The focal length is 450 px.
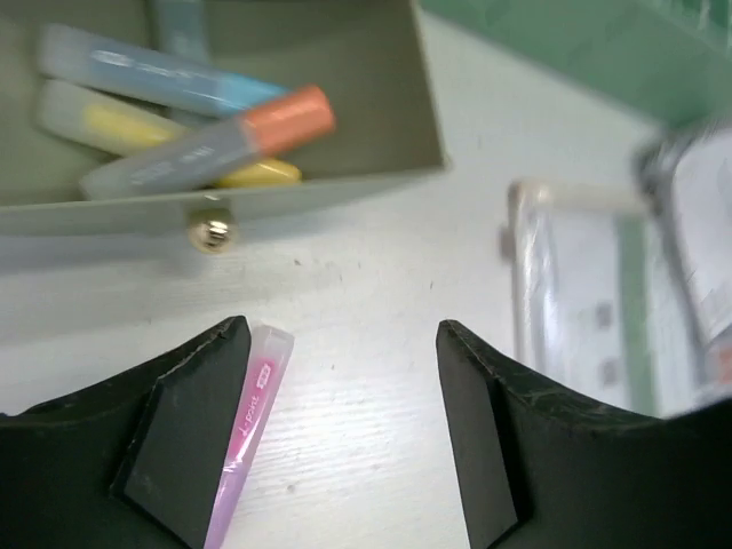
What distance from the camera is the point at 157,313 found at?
0.239 metres

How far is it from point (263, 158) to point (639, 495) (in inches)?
7.90

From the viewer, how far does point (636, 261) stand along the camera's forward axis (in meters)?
0.377

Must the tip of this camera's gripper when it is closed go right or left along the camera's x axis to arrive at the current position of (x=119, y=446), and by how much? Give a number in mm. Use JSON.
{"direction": "left", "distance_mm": 34}

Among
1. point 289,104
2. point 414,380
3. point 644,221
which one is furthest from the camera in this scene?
point 644,221

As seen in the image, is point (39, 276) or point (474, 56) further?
point (474, 56)

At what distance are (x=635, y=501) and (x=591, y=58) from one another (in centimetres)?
39.6

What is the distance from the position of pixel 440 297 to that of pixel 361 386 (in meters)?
0.080

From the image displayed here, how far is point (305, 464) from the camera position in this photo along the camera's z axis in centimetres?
26.0

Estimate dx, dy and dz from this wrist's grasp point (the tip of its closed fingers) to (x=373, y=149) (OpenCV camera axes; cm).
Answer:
(1.3, -8.2, 7.8)

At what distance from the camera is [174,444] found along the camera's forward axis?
0.095 metres

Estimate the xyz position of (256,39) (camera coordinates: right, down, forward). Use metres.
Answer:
(-0.055, -0.130, 0.243)

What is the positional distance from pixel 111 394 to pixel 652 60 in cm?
42.7

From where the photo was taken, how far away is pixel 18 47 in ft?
0.663

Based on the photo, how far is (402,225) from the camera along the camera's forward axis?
11.80 inches

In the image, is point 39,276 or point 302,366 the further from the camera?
point 302,366

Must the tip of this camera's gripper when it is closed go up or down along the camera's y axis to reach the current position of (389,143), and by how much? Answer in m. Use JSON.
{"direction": "up", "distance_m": 0.083}

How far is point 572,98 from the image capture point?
0.373 meters

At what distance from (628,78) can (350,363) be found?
1.083 feet

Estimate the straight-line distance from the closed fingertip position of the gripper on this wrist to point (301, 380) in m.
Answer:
0.126

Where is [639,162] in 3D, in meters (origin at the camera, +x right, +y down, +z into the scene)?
(0.251, -0.103, 0.395)

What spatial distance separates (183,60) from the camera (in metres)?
0.212

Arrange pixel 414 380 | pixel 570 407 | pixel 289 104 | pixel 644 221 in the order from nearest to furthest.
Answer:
pixel 570 407
pixel 289 104
pixel 414 380
pixel 644 221

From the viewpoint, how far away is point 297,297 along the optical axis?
0.882 feet

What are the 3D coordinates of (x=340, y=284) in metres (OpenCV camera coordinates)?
(-0.011, 0.003, 0.280)

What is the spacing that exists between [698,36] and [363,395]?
1.133 feet

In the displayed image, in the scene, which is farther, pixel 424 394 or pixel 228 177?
pixel 424 394
